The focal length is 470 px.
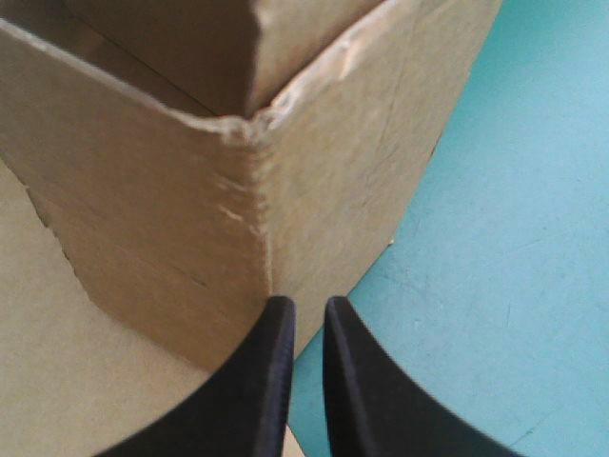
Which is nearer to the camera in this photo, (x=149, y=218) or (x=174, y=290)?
(x=149, y=218)

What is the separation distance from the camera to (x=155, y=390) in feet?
0.747

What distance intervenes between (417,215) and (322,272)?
0.121m

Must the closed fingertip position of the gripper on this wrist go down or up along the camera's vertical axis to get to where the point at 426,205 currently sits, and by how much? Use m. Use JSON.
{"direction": "up", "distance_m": 0.033}

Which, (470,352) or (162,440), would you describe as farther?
(470,352)

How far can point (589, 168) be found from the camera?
0.901 feet

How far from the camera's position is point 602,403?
8.74 inches

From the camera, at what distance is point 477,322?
0.239 metres

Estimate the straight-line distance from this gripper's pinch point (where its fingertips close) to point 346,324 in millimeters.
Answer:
23

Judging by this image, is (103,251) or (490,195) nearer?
(103,251)

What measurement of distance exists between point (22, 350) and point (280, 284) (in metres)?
0.182

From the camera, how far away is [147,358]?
234 mm

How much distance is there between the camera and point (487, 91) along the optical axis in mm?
301

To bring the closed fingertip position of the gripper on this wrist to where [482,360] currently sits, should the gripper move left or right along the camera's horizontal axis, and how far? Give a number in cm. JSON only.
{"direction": "right", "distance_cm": 8.6}

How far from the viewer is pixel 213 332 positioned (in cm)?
16.6

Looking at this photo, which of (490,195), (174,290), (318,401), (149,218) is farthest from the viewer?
(490,195)

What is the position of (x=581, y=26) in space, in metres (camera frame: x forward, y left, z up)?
(0.322, -0.189, 0.123)

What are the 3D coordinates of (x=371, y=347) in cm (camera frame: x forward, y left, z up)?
(9.3, -1.3, -2.8)

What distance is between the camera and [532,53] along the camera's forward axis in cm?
31.4

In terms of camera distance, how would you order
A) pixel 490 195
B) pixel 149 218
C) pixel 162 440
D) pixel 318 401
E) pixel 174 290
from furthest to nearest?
1. pixel 490 195
2. pixel 318 401
3. pixel 174 290
4. pixel 149 218
5. pixel 162 440

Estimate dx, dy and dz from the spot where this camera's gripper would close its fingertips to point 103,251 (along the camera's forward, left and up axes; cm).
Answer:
(4.0, 7.0, 1.7)

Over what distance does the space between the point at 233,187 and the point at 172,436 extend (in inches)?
1.65

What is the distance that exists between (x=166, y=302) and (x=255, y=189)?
0.326ft

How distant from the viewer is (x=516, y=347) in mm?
233

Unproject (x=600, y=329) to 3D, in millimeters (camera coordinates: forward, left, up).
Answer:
(236, -148, -61)

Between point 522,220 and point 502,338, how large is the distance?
0.068 m

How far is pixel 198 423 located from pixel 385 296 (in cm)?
18.9
